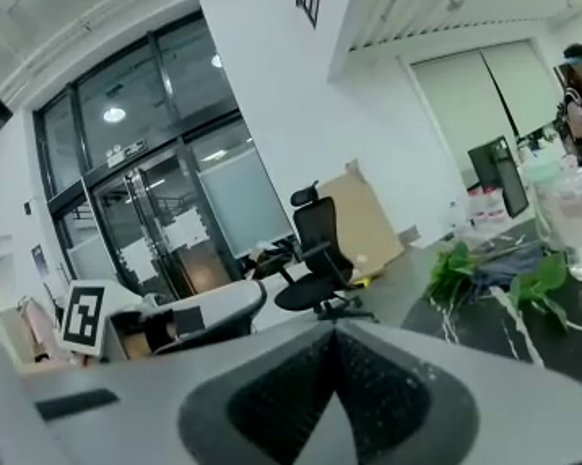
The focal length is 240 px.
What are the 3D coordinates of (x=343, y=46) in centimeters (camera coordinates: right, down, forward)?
(51.6, -199.9, 215.7)

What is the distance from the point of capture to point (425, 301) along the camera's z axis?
50.2cm

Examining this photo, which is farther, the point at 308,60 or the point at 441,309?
the point at 308,60

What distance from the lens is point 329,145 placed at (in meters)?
2.953

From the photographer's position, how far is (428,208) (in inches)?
117.80

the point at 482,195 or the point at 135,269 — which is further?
the point at 135,269

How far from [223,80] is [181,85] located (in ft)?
2.191

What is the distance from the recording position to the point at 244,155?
319.1cm

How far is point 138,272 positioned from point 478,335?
3920mm

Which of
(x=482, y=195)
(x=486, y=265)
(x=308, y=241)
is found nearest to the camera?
(x=486, y=265)

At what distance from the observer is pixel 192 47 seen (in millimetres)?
3118

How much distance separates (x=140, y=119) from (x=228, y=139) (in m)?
1.499

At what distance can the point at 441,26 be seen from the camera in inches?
99.53

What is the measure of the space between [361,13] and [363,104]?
1.325 meters

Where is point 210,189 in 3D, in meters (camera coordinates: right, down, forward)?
(-1.082, -0.557, 3.236)

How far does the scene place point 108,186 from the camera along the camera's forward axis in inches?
130.88

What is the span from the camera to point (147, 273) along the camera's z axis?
3.332 metres

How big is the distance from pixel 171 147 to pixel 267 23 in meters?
2.207

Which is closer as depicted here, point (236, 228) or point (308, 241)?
point (308, 241)

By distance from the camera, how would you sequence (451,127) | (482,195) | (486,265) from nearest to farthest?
(486,265) → (482,195) → (451,127)

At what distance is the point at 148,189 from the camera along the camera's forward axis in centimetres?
330.6

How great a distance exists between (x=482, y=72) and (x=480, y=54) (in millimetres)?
417

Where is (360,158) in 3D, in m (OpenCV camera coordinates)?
(0.876, -0.945, 2.959)
